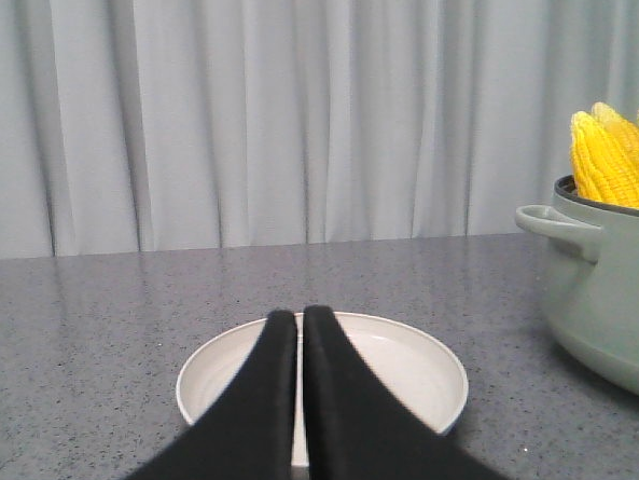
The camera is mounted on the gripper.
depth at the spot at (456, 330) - 49.2cm
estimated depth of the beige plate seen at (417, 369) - 40.0cm
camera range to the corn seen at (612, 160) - 42.1cm
